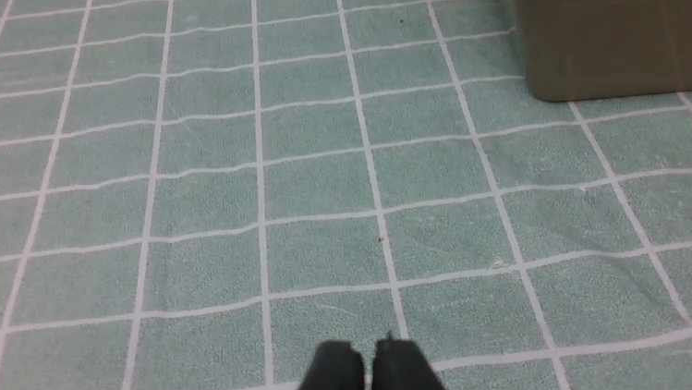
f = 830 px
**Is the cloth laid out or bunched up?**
Laid out, slightly wrinkled

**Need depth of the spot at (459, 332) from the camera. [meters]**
0.29

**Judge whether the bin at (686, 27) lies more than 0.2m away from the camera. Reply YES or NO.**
YES

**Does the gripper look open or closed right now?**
It looks closed or nearly closed, with its dark fingertips side by side.

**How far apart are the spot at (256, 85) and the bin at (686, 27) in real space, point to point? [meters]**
0.19

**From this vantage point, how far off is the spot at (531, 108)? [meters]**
0.37

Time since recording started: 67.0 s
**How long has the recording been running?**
67.0 s

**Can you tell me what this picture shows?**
A green cloth with a white grid pattern covers a surface, with part of a brownish container at the upper right and dark gripper tips at the bottom edge.

